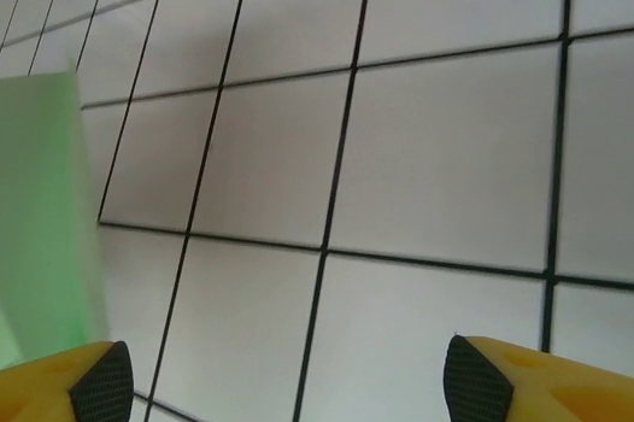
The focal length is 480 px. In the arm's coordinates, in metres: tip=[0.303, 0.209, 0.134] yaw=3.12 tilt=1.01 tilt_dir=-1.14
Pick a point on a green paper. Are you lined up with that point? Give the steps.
Green paper: pixel (4, 140)
Where the gripper would land if it went straight down: (468, 374)
Gap right in the picture ~ -0.102 m
Gap up in the picture ~ 0.075 m
Picture right, in the arm's axes = (cos(yaw), sin(yaw)) = (cos(3.12), sin(3.12)) = (-1.000, 0.022)
Picture up, in the arm's axes = (-sin(yaw), cos(yaw)) = (-0.022, -1.000)
Move = gap right * picture right + gap up * picture up = -0.102 * (-1.000, 0.022) + 0.075 * (-0.022, -1.000) = (0.100, -0.077) m
Goal = tip + move = (0.303, 0.209) + (0.100, -0.077) = (0.403, 0.132) m
Distance to move = sqrt(0.100**2 + (-0.077)**2) = 0.126 m
Lined up (within 0.02 m)? 0.126 >= 0.02, so no
